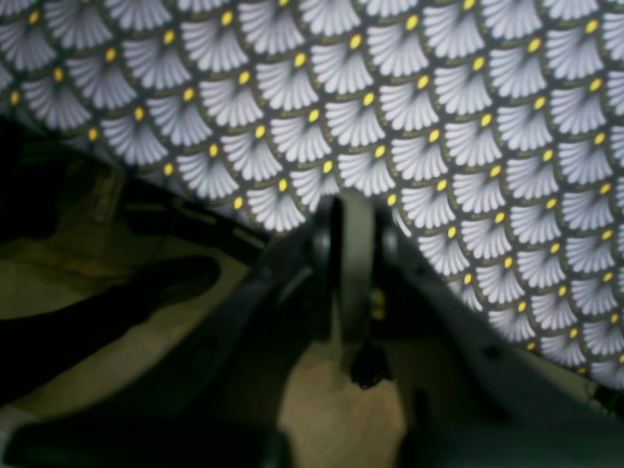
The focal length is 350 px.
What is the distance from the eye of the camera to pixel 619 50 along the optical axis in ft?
0.528

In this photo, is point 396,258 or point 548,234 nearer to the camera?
point 396,258

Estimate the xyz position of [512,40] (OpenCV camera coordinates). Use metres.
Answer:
(0.098, -0.095, 0.164)

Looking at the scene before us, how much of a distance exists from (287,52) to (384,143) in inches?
2.55

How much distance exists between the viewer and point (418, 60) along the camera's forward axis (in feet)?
0.559

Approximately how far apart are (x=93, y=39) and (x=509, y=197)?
0.223 metres

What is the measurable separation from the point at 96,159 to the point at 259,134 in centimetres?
8.7

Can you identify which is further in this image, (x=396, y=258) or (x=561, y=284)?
(x=561, y=284)

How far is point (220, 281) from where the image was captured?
104.0cm

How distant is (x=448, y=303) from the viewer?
7.4 cm

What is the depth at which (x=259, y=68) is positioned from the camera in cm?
17.7

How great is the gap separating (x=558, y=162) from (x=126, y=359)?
124.3 cm

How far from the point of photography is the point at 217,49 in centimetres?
17.6

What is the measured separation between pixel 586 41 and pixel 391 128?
4.09 inches

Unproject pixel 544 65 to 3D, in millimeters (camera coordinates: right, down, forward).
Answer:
(116, -84, 165)

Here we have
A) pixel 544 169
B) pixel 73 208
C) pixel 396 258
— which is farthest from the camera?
pixel 73 208

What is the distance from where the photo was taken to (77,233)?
1032mm

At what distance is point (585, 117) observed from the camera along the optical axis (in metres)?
0.169

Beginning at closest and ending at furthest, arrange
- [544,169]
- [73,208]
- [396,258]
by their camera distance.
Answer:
[396,258] → [544,169] → [73,208]

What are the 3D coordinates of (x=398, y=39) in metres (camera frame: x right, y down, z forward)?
(0.043, -0.094, 0.169)

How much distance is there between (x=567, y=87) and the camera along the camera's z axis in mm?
167

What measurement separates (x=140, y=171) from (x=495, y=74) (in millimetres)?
188

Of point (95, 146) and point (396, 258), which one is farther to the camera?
point (95, 146)
